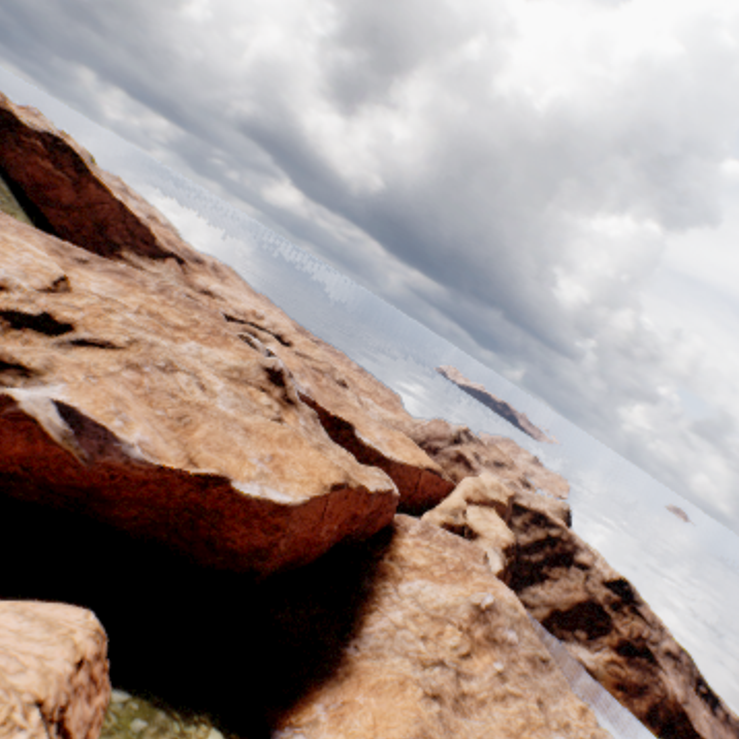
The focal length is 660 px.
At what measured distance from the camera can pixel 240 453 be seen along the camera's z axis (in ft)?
137

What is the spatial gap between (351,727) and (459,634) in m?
13.7

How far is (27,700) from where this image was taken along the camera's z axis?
74.6 ft

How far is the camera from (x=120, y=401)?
36.1 m

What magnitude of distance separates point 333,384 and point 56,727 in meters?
58.1

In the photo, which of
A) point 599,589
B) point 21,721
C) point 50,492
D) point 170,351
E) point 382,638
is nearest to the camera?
point 21,721

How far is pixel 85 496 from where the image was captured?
34.8m

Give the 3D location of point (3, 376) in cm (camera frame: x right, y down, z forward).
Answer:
(-1677, 25, 3205)

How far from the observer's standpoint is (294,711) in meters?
37.1

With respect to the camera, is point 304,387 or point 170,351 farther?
point 304,387

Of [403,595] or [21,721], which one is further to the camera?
[403,595]

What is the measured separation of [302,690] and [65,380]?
21594mm

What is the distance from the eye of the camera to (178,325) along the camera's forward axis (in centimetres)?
6045

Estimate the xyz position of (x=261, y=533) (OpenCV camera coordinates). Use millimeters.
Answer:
(-6095, 9449, 39482)

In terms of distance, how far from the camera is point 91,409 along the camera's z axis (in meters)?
33.1

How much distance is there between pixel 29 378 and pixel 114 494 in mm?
6913

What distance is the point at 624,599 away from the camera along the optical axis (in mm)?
75045

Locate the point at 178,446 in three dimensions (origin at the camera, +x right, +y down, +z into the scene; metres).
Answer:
(-10.43, 4.22, 37.96)

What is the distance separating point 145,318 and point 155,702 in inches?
1331

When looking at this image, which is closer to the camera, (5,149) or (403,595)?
(403,595)

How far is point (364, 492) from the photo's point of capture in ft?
153

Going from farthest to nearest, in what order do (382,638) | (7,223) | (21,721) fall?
1. (7,223)
2. (382,638)
3. (21,721)

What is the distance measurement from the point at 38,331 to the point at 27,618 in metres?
19.1
